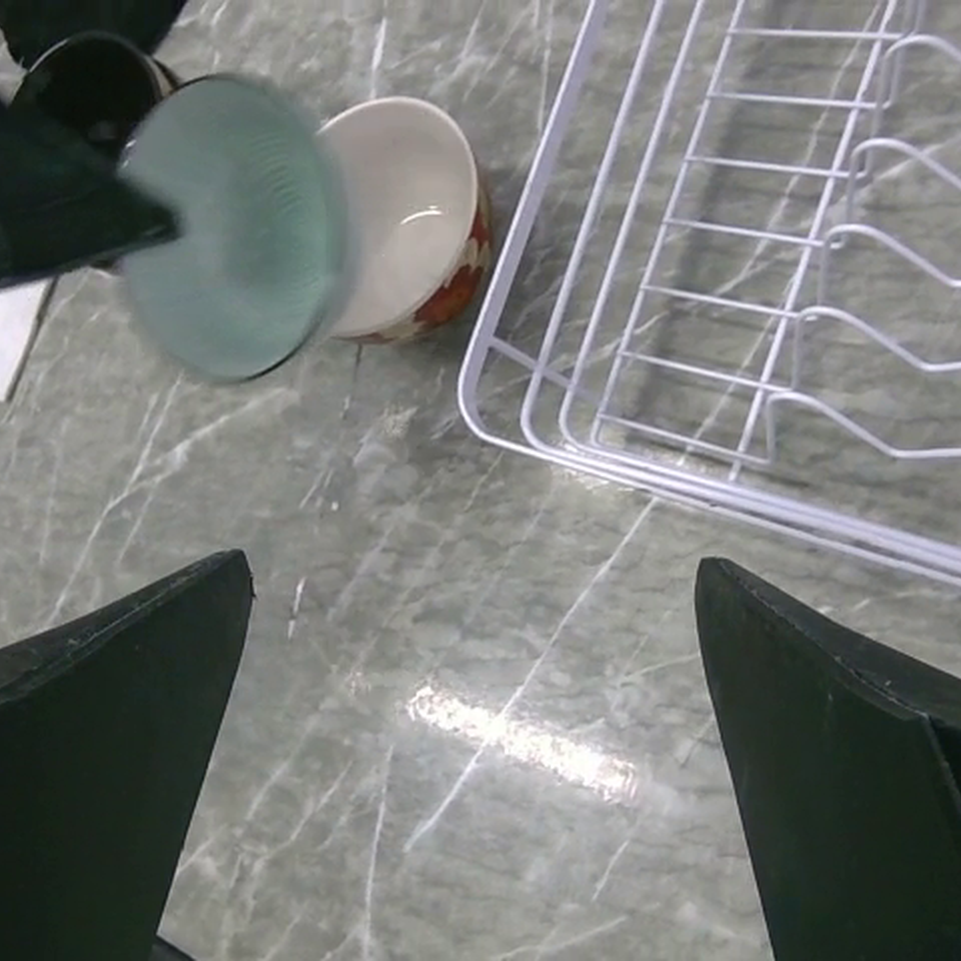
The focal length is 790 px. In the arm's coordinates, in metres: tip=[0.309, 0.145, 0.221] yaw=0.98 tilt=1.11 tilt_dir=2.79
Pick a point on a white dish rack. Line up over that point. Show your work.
White dish rack: pixel (821, 339)
Where the gripper would land: (704, 600)
Offset right in the image ≈ 0.054 m
Offset up in the image ≈ 0.107 m
Image right, in the arm's axes = (cos(yaw), sin(yaw)) = (cos(0.98), sin(0.98)) = (0.557, 0.830)
Image up, in the arm's axes = (-sin(yaw), cos(yaw)) = (-0.830, 0.557)
Move = offset right * image right + offset up * image up = 0.054 * (0.557, 0.830) + 0.107 * (-0.830, 0.557) = (-0.059, 0.104) m
Target = tip + move = (0.309, 0.145) + (-0.059, 0.104) = (0.250, 0.249) m
Length of the move = sqrt((-0.059)^2 + 0.104^2) = 0.120 m
Lined up before the move (within 0.02 m)? 0.120 >= 0.02, so no
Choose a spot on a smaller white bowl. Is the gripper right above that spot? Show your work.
Smaller white bowl: pixel (403, 155)
Where the gripper would land: (704, 600)
Offset right in the image ≈ -0.127 m
Offset up in the image ≈ 0.218 m
Image right, in the arm's axes = (cos(yaw), sin(yaw)) = (cos(0.98), sin(0.98)) = (0.557, 0.830)
Image up, in the arm's axes = (-sin(yaw), cos(yaw)) = (-0.830, 0.557)
Move = offset right * image right + offset up * image up = -0.127 * (0.557, 0.830) + 0.218 * (-0.830, 0.557) = (-0.252, 0.016) m
Target = tip + move = (0.309, 0.145) + (-0.252, 0.016) = (0.057, 0.161) m
Length of the move = sqrt((-0.252)^2 + 0.016^2) = 0.253 m
Lined up (within 0.02 m)? 0.253 >= 0.02, so no
